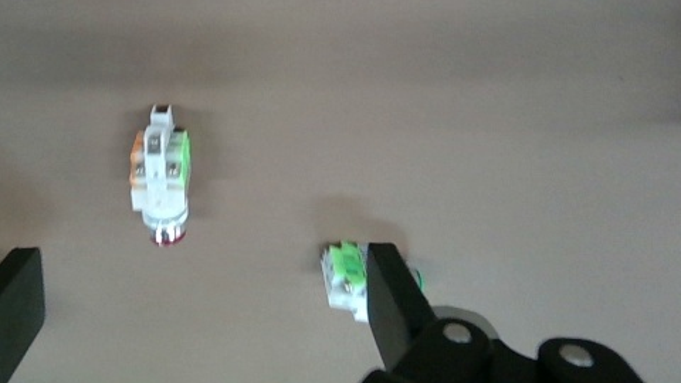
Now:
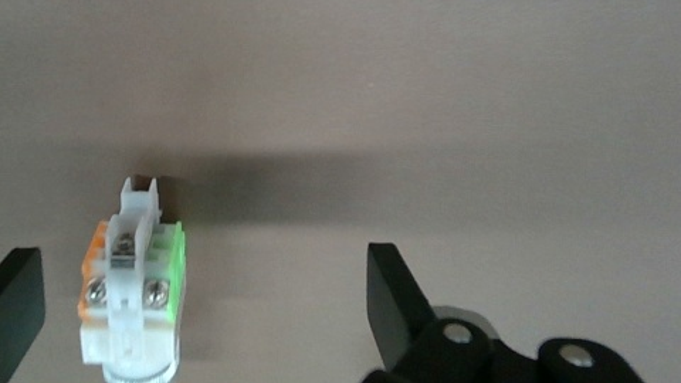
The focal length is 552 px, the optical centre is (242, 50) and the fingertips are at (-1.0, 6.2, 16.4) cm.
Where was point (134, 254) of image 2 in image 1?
[160, 147]
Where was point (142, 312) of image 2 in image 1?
[166, 180]
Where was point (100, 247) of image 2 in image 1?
[140, 145]
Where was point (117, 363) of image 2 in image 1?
[152, 210]
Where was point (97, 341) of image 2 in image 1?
[140, 197]
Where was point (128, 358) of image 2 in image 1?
[158, 206]
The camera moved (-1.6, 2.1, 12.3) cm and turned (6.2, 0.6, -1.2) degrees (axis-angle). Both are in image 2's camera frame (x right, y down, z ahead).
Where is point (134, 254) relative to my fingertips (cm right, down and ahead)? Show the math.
Same point in image 1: (160, 147)
Lens distortion: small
With the camera's turn undone = (160, 147) rotated by (-6.2, -0.6, 1.2) degrees = (149, 208)
Disparity in y = 208 - 254 = -46 px
Pixels from centre = 208 - 50 = 158 px
Depth = (focal length * move down - pixels from centre * move ahead) / disparity = (552 * 2.1 - 158 * 12.3) / (-46) = (1159.2 - 1943.4) / (-46) = -784.2 / (-46) = 17.0 cm
Right of the camera = (x - centre x) * depth / focal length = (134 - 242) * 17.0 / 552 = -3.3 cm
Down from the camera = (y - centre y) * depth / focal length = (254 - 50) * 17.0 / 552 = 6.3 cm
From the fingertips = (right, down, depth) - fingertips = (-3.3, 6.3, 17.0) - (-1.0, 6.2, 16.4) = (-2.3, 0.1, 0.6) cm
Between the fingers? maybe
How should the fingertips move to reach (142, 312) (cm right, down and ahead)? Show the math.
Same point in image 1: (166, 180)
Lens distortion: small
With the camera's turn undone = (166, 180) rotated by (-6.2, -0.6, 1.2) degrees = (154, 243)
Disparity in y = 243 - 312 = -69 px
Pixels from centre = 243 - 50 = 193 px
Depth = (focal length * move down - pixels from centre * move ahead) / disparity = (552 * 2.1 - 193 * 12.3) / (-69) = (1159.2 - 2373.9) / (-69) = -1214.7 / (-69) = 17.6 cm
Right of the camera = (x - centre x) * depth / focal length = (142 - 242) * 17.6 / 552 = -3.2 cm
Down from the camera = (y - centre y) * depth / focal length = (312 - 50) * 17.6 / 552 = 8.4 cm
From the fingertips = (right, down, depth) - fingertips = (-3.2, 8.4, 17.6) - (-1.0, 6.2, 16.4) = (-2.2, 2.2, 1.2) cm
Between the fingers? no
